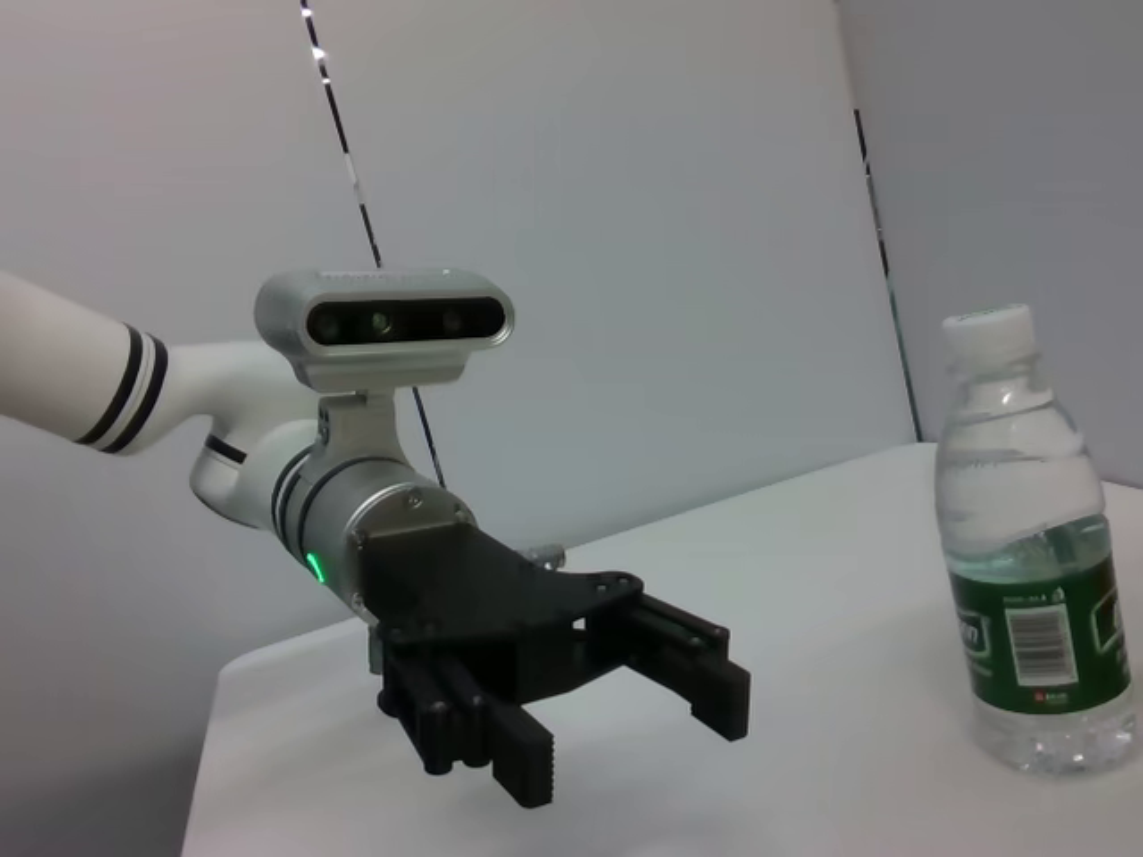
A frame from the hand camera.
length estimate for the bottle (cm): 18
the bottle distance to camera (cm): 40
